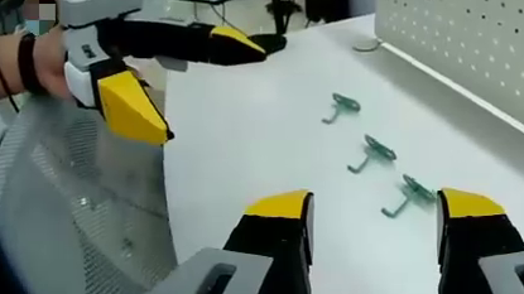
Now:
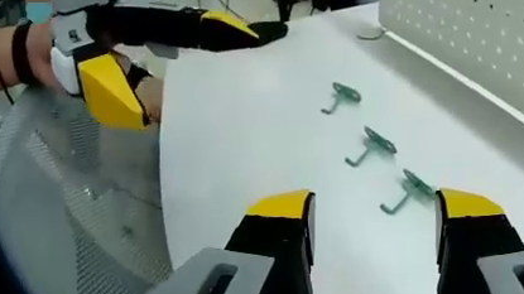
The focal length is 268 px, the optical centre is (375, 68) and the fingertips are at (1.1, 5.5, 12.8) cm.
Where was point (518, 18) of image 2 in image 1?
[509, 27]
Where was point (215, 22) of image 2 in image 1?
[224, 37]
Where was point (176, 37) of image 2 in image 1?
[185, 51]
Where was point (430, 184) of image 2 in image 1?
[429, 189]
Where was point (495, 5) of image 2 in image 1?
[487, 16]
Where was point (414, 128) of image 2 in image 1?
[414, 136]
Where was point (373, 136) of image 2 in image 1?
[373, 144]
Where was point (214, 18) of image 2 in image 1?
[223, 34]
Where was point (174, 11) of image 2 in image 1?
[183, 27]
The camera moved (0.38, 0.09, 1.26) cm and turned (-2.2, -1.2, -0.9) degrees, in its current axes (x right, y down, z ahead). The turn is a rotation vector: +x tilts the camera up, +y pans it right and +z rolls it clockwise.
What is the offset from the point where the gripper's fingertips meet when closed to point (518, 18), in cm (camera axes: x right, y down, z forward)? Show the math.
Same point in image 1: (509, 27)
Lens distortion: too large to triangulate
Estimated depth: about 28.2 cm
Right of the camera: about 17.0 cm
Down from the camera: about -6.0 cm
From the fingertips = (right, down, depth) - fingertips = (17.0, -6.0, 28.2) - (1.1, 5.5, 12.8) = (15.9, -11.5, 15.4) cm
Would closing now pinch that exact spot? no
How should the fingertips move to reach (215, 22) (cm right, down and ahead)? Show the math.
Same point in image 1: (224, 37)
Lens distortion: too large to triangulate
Estimated depth: about 15.9 cm
Right of the camera: about -11.0 cm
Down from the camera: about -3.2 cm
From the fingertips = (right, down, depth) - fingertips = (-11.0, -3.2, 15.9) - (1.1, 5.5, 12.8) = (-12.1, -8.7, 3.1) cm
Would closing now pinch that exact spot? no
